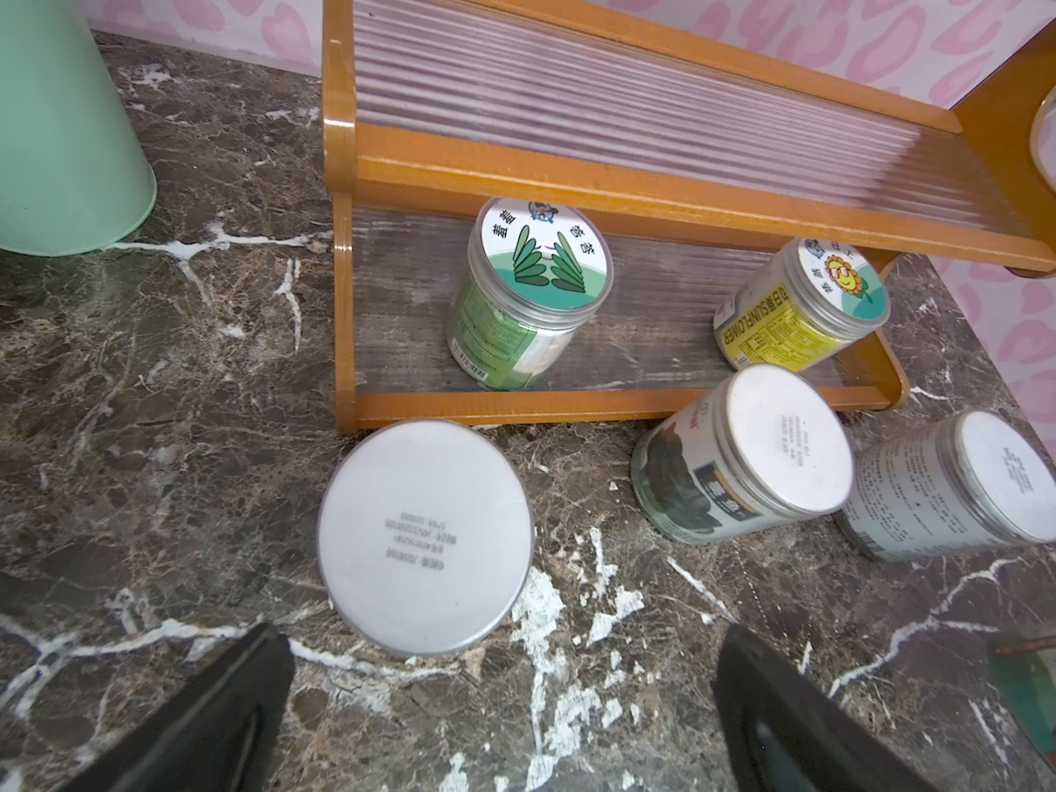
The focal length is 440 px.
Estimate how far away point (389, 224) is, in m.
0.340
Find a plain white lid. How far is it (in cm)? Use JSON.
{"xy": [767, 394], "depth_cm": 25.5}
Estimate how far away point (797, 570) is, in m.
0.332
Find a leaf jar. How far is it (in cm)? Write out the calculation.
Pixel: (542, 273)
Edge pixels: (465, 281), (592, 314)
Apparent span = √((592 - 465)² + (314 - 281)²) = 131 px
Real span ≈ 7.2 cm
Depth = focal length × real span / apparent span = 440 × 7.2 / 131 = 24.2 cm
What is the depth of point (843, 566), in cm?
34.6
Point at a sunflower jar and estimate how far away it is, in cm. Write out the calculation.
Pixel: (811, 303)
Edge pixels: (769, 261), (826, 358)
Apparent span = √((826 - 769)² + (358 - 261)²) = 113 px
Real span ≈ 7.9 cm
Depth = focal length × real span / apparent span = 440 × 7.9 / 113 = 30.8 cm
